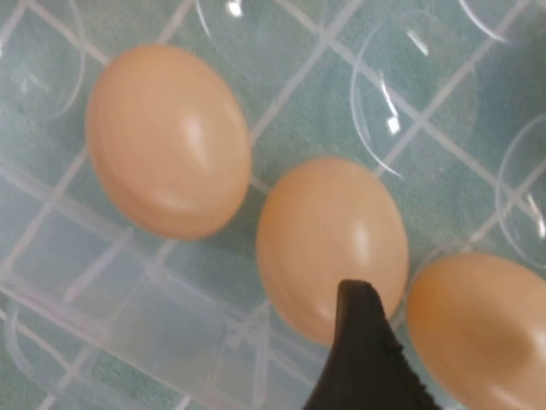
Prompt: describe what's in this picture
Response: Three brown eggs sit in a clear plastic holder with round empty slots, over a blue-green surface with pale lines, and a dark gripper finger pokes in at the bottom.

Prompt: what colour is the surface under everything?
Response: It's a muted blue-green with pale crossing lines.

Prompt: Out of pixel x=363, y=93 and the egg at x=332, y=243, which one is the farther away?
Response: pixel x=363, y=93

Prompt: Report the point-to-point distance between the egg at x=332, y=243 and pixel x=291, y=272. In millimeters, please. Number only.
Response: 13

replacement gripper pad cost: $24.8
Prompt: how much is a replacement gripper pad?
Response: A replacement gripper pad costs $24.8.

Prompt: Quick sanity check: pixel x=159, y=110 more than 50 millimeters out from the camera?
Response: yes

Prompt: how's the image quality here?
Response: A bit soft and blurry, with some glare on the plastic.

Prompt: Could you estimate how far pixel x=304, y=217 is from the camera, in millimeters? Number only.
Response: 135

